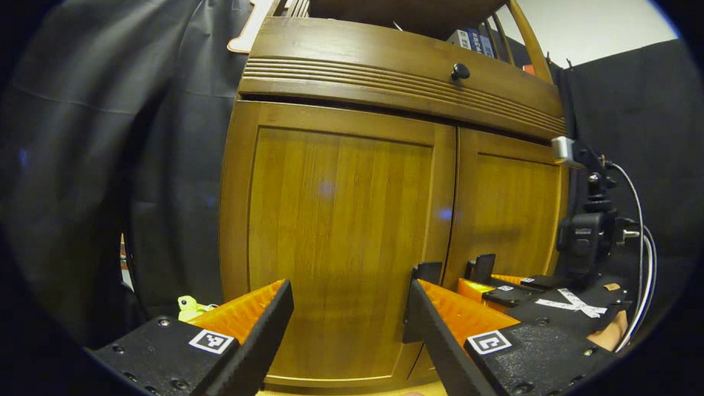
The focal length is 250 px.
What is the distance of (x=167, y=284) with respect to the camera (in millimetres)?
476

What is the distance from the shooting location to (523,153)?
0.274 metres

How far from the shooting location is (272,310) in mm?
113

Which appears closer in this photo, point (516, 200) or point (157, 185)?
point (516, 200)

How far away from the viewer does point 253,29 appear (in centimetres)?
50.3

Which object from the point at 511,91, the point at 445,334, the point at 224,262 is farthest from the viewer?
the point at 511,91

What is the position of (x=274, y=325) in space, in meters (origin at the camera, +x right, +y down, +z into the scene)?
(-0.041, 0.079, 0.110)

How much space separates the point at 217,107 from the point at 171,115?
0.433 ft

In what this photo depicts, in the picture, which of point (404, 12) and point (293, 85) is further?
point (404, 12)

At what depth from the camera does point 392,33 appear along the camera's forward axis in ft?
0.810

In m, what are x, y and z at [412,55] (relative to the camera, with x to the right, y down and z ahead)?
(0.077, -0.201, 0.250)

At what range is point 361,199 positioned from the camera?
248 millimetres

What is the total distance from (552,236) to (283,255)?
402mm

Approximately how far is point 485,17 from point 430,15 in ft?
0.557

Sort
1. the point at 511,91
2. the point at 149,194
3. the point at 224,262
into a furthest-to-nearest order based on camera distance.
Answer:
the point at 149,194 → the point at 511,91 → the point at 224,262

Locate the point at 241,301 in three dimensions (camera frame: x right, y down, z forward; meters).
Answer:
(-0.061, 0.067, 0.116)

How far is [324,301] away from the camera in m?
0.250

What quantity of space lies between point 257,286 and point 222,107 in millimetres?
520

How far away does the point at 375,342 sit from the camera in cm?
26.5

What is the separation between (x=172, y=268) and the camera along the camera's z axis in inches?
19.61

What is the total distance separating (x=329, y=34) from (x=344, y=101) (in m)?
0.110

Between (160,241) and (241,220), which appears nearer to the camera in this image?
(241,220)

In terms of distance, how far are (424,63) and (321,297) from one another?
339 mm
